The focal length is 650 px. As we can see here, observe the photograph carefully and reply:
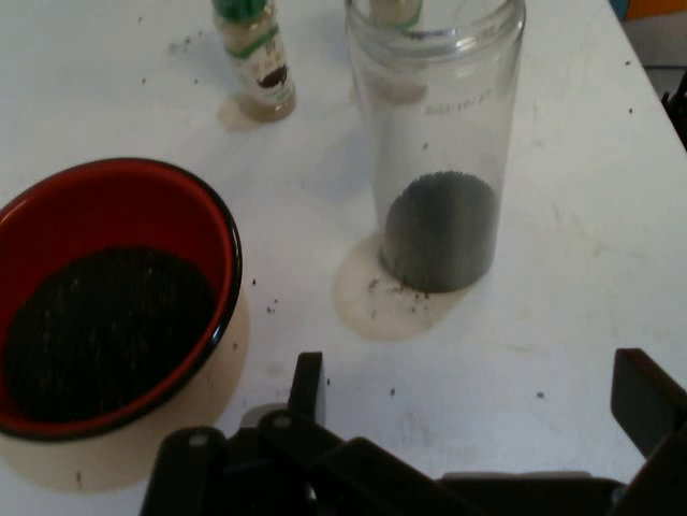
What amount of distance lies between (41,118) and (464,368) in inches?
13.64

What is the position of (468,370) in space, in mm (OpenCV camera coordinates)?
(64, 57, 332)

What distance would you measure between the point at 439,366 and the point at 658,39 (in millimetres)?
1070

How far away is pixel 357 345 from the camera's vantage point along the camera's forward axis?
1.142ft

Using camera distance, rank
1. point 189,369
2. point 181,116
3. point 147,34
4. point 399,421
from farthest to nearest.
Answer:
point 147,34
point 181,116
point 399,421
point 189,369

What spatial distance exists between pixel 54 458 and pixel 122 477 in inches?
1.61

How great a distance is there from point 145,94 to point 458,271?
270 mm

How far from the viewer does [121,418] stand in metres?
0.28

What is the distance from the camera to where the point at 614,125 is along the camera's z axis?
39.5 cm

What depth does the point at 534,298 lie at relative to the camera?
347 mm

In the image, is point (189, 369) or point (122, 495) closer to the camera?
point (189, 369)

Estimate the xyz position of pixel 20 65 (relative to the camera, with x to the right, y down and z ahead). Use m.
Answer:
(-0.246, -0.148, 0.500)

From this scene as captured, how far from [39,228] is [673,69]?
3.644ft

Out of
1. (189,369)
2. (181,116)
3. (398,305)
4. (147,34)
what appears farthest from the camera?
(147,34)

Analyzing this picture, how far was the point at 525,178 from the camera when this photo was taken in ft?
1.27

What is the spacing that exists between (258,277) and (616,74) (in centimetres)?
25.9

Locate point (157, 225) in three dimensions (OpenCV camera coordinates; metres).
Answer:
(-0.108, -0.020, 0.378)

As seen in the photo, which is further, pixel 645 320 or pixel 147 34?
pixel 147 34

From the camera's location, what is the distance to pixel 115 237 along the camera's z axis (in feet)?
1.26

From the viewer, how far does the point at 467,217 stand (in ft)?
0.97

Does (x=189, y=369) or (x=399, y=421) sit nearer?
(x=189, y=369)

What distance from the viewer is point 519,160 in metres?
0.39

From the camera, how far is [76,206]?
36.8cm
